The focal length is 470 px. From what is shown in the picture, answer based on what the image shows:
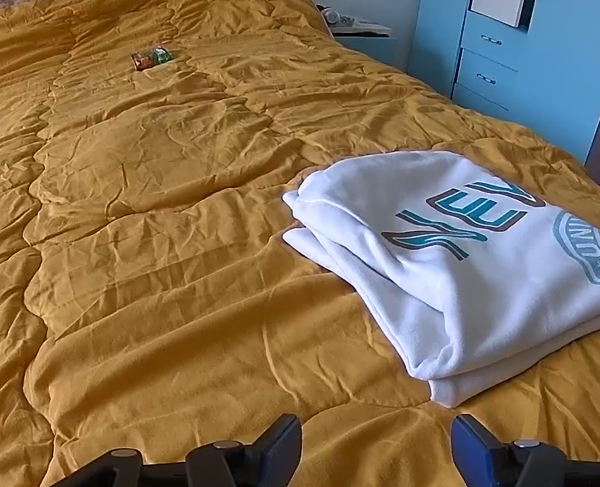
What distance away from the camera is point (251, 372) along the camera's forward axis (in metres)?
0.285

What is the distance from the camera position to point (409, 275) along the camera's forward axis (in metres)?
0.306

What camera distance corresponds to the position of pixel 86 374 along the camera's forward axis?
0.280 metres

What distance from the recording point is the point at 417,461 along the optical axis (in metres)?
0.218

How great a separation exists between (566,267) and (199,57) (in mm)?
1058

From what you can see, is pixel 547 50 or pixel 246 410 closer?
pixel 246 410

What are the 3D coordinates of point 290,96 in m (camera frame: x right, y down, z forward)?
(-0.021, -0.249, 0.774)

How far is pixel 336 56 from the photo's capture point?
43.50 inches

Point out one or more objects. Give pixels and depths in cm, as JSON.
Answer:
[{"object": "mustard-yellow quilted bedspread", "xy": [119, 269], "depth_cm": 38.8}, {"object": "round teal seal", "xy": [597, 253], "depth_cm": 33.5}]

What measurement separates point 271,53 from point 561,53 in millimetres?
1076

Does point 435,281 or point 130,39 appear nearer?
point 435,281

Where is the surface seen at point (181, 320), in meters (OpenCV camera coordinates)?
(-0.086, 0.053, 0.329)

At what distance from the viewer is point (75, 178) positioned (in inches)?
21.40

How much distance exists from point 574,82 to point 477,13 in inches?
23.01

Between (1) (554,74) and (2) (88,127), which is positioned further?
(1) (554,74)

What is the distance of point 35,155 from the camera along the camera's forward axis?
2.047 ft

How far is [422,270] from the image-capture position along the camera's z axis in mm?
303

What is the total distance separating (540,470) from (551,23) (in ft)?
6.018
